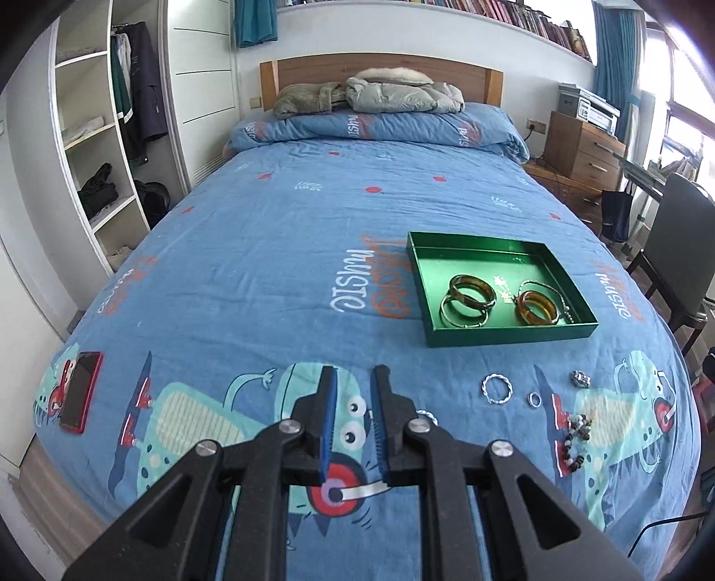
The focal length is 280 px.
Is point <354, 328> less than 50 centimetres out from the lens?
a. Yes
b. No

a

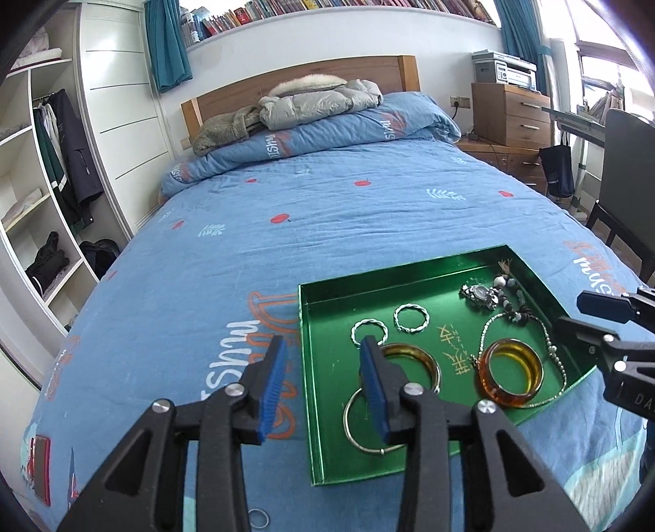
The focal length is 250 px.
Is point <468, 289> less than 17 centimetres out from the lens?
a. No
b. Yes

a

